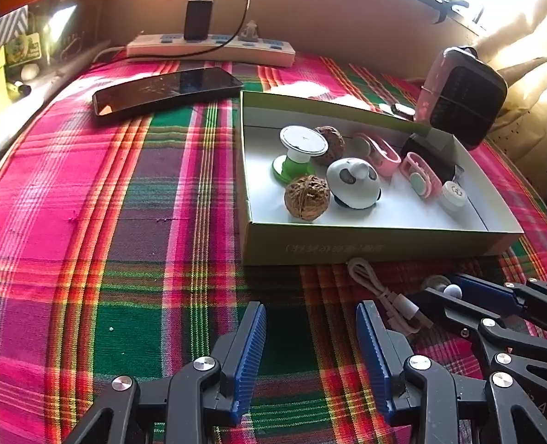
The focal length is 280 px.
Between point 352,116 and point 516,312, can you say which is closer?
point 516,312

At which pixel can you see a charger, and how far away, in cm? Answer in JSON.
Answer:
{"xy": [199, 19], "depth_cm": 32.7}

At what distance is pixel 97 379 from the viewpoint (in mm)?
100

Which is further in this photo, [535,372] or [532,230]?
[532,230]

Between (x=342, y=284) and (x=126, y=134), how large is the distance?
0.209 m

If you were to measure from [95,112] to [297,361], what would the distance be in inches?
10.32

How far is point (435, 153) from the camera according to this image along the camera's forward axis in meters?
0.240

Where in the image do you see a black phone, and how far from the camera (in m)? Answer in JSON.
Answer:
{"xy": [168, 92], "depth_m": 0.250}

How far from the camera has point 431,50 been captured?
18.97 inches

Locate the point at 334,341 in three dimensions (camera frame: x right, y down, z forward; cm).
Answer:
(3.0, 6.2, 13.5)

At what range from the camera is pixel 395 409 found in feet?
0.190

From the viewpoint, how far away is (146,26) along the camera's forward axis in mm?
426

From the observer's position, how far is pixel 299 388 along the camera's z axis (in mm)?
117

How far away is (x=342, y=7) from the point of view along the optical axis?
433 mm

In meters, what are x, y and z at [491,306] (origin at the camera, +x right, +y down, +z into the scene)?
(0.130, 0.051, 0.129)

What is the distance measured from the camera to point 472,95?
0.885 ft

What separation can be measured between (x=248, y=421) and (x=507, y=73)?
28.33 inches

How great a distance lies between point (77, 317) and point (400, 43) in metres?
0.677

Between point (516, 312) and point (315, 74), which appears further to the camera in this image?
point (315, 74)
